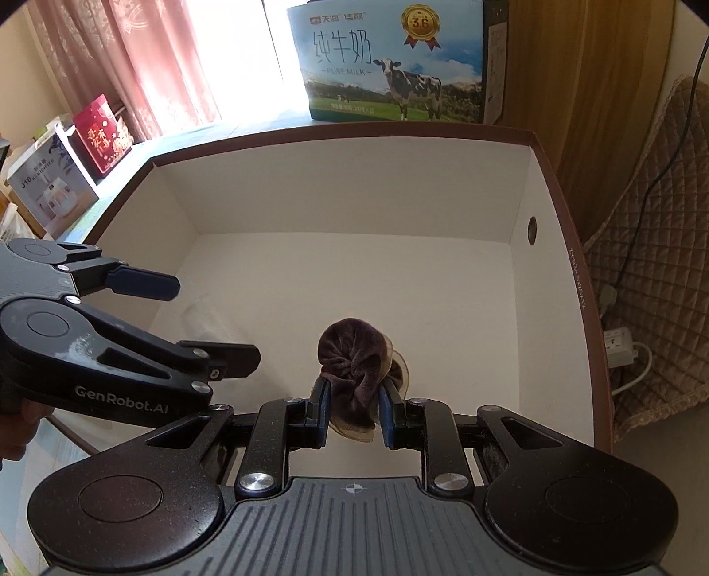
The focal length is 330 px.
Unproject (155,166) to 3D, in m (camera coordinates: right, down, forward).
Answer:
(-0.200, -0.142, 0.270)

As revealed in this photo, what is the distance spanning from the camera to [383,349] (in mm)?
130

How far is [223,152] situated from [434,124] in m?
0.176

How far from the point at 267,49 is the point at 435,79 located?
1.402m

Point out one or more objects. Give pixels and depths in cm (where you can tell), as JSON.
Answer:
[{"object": "dark brown velvet scrunchie", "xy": [354, 355], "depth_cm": 13.2}, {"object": "open box", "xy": [354, 186], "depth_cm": 26.5}, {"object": "milk carton", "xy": [390, 66], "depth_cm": 33.3}, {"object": "pink curtain", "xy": [132, 58]}]

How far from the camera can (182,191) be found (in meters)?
0.295

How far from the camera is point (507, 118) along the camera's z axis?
49.2cm

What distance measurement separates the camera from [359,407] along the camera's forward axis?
0.405 ft

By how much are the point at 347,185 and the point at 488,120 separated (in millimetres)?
245

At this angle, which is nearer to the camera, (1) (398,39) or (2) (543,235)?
(2) (543,235)

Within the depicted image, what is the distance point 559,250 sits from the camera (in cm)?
15.3

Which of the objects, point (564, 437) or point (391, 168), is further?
point (391, 168)

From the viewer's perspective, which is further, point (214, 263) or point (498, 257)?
point (214, 263)

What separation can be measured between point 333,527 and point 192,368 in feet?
0.324

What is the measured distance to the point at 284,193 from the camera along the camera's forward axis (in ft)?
0.932

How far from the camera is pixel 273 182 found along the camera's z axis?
0.898 feet

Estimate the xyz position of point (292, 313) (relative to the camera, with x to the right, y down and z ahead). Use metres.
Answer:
(-0.051, 0.006, 0.278)

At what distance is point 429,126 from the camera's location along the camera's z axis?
0.207 meters
